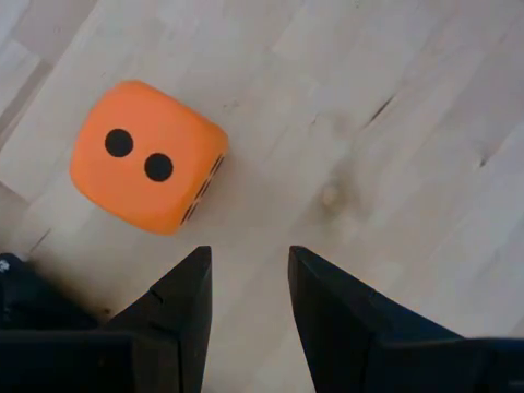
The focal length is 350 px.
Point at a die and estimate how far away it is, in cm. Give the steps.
Location: (151, 147)
Edge pixels: (113, 213), (176, 100)
Apparent span = sqrt((176 - 113)^2 + (213 - 100)^2) = 129 px
Real span: about 7.5 cm
Depth = focal length * real span / apparent span = 350 * 7.5 / 129 = 20.3 cm
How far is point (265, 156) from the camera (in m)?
0.281
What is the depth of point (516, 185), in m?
0.273
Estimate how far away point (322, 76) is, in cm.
27.5
